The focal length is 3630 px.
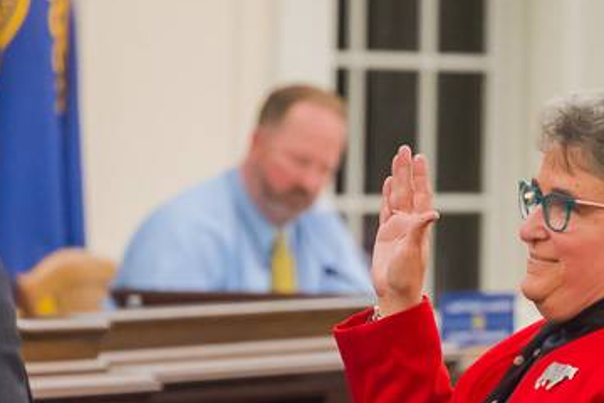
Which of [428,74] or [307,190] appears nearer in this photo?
[307,190]

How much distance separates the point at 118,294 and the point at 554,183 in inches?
144

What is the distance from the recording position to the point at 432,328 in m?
3.90

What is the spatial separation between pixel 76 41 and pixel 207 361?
3.66 metres

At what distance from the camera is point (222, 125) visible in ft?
33.1

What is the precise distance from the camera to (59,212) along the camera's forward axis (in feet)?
27.6

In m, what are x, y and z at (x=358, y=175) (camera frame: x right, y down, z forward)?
(0.18, -0.08, 11.55)

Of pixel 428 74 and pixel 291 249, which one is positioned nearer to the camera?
pixel 291 249

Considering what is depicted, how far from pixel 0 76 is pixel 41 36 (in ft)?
0.46

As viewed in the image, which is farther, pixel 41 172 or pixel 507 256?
pixel 507 256

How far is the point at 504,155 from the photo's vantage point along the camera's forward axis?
12.3 metres

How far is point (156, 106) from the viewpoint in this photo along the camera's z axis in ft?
32.4

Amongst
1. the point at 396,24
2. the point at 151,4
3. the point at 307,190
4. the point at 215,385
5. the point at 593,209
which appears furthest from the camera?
the point at 396,24

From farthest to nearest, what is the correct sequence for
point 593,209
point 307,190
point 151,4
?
point 151,4, point 307,190, point 593,209

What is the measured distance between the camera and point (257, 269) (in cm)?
816

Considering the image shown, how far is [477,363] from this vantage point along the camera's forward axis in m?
3.87

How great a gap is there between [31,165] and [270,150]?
0.56m

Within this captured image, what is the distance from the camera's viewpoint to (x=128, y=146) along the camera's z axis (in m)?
9.78

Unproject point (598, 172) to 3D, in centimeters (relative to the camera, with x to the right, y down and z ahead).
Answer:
(29, -3, 360)

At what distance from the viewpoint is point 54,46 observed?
8297 mm

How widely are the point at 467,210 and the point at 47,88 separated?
13.7 feet

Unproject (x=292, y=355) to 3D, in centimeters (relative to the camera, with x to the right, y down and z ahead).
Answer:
(-1, 24, 574)

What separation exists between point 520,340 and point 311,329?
2071 millimetres
